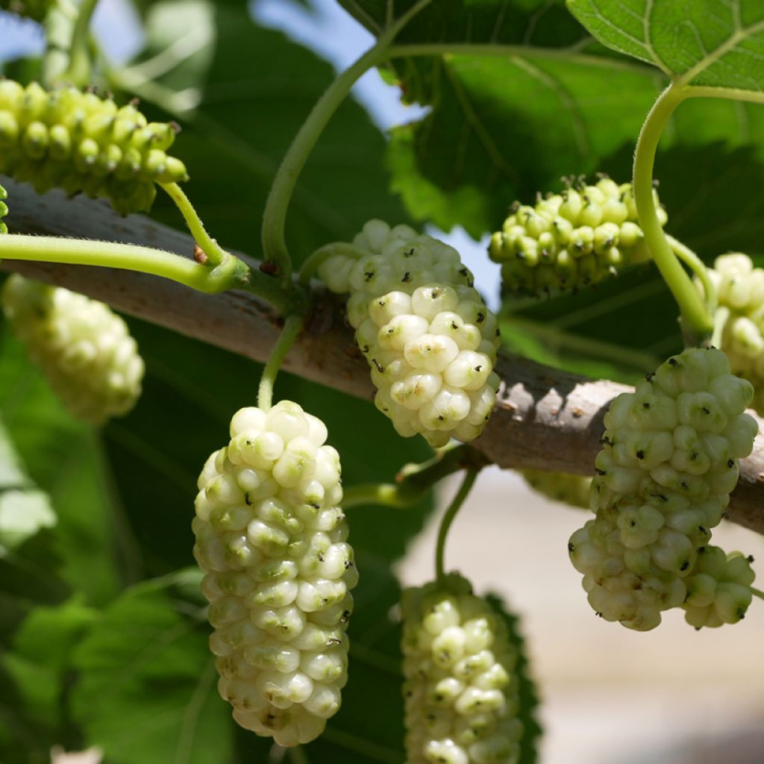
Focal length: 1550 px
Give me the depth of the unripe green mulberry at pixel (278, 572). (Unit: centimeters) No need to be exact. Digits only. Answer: 12
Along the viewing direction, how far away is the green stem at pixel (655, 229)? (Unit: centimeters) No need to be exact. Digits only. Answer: 14
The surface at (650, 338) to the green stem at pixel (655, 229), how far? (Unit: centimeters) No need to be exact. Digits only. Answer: 6
